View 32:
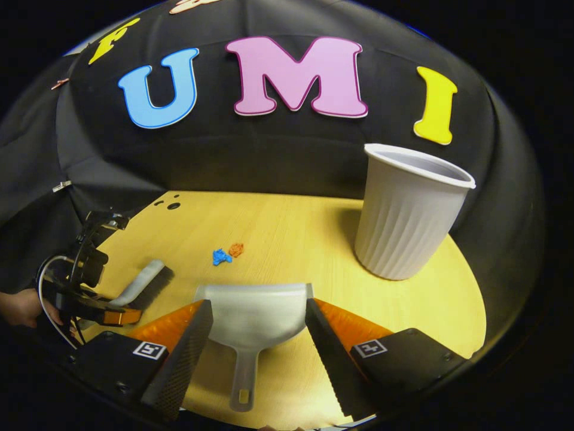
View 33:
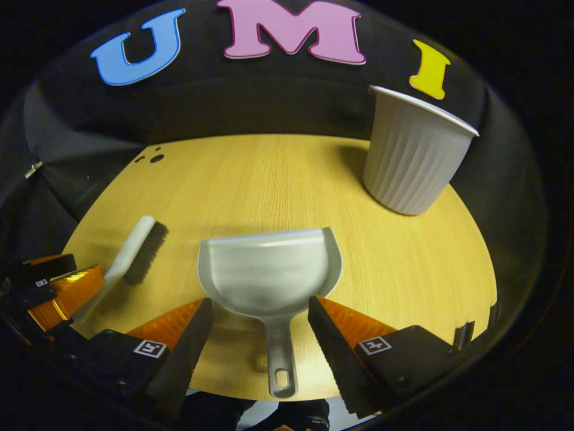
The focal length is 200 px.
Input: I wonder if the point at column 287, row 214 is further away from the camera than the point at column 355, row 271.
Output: Yes.
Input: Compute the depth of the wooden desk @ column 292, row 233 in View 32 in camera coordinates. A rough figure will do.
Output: I'd estimate 49 centimeters.
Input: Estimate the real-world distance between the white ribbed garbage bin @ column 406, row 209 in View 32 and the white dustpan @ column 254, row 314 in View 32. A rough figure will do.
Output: My estimate is 31 centimeters.
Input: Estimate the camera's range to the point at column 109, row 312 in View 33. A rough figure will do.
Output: About 16 centimeters from the camera.
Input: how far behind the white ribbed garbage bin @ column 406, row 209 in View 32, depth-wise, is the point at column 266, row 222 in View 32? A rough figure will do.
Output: Roughly 28 centimeters farther from the camera.
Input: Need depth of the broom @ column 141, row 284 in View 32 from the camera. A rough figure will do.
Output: Somewhere near 26 centimeters.
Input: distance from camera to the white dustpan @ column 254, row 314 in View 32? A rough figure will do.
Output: About 28 centimeters.
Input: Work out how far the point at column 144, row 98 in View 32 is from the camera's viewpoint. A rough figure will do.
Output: About 38 centimeters.
